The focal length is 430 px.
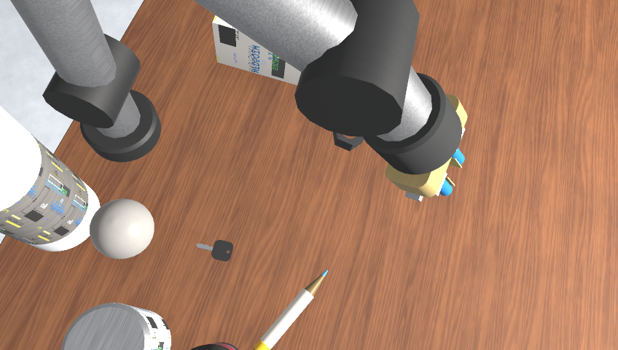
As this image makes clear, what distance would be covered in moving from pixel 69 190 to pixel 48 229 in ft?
0.142

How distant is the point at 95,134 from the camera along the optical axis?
1.686ft

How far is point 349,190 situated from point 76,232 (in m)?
0.326

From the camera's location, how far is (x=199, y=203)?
53.6cm

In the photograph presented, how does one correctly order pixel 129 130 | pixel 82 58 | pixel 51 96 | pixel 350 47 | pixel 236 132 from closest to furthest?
pixel 350 47 → pixel 82 58 → pixel 51 96 → pixel 129 130 → pixel 236 132

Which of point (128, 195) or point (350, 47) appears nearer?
point (350, 47)

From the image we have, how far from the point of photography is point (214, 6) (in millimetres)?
240

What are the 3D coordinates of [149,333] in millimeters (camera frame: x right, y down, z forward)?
(-142, 140, 381)

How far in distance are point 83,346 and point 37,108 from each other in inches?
53.84

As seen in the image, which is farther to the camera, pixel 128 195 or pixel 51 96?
pixel 128 195

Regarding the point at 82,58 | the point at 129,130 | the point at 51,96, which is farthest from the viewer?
the point at 129,130

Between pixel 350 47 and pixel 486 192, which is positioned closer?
pixel 350 47

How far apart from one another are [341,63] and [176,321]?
1.225ft

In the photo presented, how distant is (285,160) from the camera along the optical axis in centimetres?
57.0

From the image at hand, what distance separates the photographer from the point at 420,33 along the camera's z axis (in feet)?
2.202

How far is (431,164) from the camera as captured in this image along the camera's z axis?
0.346m

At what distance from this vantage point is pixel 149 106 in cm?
53.5

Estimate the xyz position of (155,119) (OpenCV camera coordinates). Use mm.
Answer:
(-190, -68, 533)

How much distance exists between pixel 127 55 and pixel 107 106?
5.9 cm

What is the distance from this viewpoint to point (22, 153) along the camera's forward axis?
34.3cm

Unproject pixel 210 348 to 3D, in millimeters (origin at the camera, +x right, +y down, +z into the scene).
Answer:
(-79, 140, 346)

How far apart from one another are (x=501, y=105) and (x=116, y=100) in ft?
1.724

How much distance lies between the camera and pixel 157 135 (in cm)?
54.6
